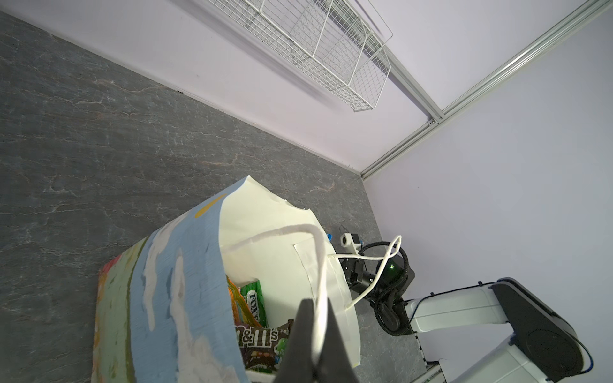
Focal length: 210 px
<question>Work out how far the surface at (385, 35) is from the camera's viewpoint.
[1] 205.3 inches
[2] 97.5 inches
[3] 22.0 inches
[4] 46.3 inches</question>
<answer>[3]</answer>
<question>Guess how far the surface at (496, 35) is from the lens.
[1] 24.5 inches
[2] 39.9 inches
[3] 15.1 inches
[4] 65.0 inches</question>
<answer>[1]</answer>
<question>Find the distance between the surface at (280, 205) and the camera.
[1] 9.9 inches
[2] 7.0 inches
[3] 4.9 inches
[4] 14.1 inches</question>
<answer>[1]</answer>
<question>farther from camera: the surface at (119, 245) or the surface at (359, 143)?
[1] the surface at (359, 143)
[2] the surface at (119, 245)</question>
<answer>[1]</answer>
